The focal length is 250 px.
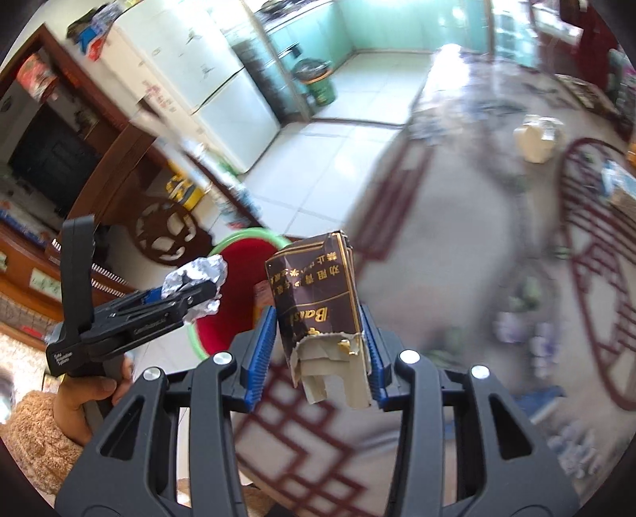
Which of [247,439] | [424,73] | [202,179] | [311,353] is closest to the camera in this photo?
[311,353]

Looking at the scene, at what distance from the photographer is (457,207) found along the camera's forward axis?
0.754ft

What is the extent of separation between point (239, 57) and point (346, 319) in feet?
6.26

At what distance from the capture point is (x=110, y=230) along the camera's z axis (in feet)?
7.97

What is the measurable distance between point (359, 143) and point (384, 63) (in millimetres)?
1286

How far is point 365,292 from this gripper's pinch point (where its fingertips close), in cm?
11.1

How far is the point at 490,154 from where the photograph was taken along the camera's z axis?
23.8cm

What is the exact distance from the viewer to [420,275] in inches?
8.54

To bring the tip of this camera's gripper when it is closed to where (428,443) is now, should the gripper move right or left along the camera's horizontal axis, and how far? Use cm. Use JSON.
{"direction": "right", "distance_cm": 2.6}

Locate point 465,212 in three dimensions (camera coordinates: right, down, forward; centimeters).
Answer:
(15.9, -4.0, 22.4)

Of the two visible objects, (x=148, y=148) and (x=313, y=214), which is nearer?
(x=148, y=148)

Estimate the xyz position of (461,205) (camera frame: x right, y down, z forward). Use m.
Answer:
(0.157, -0.048, 0.229)

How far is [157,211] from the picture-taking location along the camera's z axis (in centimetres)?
48.2

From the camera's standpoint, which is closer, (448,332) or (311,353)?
(311,353)

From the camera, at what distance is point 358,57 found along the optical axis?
2.00 metres

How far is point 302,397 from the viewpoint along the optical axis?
0.20 meters

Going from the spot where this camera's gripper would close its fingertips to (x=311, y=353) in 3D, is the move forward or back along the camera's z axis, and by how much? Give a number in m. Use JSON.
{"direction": "back", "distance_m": 0.031}

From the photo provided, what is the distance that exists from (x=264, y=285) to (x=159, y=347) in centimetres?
127.3

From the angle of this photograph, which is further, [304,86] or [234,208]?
[304,86]

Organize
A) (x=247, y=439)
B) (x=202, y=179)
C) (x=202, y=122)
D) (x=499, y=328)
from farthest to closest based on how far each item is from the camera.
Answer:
1. (x=202, y=122)
2. (x=202, y=179)
3. (x=247, y=439)
4. (x=499, y=328)

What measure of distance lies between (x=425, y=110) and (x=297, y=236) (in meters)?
0.98

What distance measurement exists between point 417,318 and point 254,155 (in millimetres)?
1679

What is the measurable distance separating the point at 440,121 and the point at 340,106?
1.61m

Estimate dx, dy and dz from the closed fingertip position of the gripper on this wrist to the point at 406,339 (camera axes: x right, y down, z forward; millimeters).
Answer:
(79, 43, 68)

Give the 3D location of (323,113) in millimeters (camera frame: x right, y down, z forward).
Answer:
(54, -1033, 1653)

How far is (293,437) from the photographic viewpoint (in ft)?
0.61

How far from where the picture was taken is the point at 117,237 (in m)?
2.22
